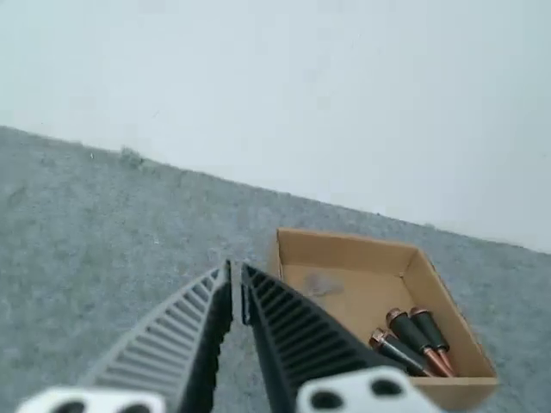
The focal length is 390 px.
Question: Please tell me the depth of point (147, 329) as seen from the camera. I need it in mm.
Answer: about 93 millimetres

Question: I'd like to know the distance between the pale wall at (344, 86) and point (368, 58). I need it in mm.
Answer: about 39 millimetres

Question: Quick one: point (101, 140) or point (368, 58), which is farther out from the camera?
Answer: point (101, 140)

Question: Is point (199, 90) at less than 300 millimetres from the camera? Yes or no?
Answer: no

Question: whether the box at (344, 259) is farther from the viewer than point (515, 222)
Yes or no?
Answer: no

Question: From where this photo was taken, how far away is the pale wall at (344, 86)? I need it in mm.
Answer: about 454 millimetres

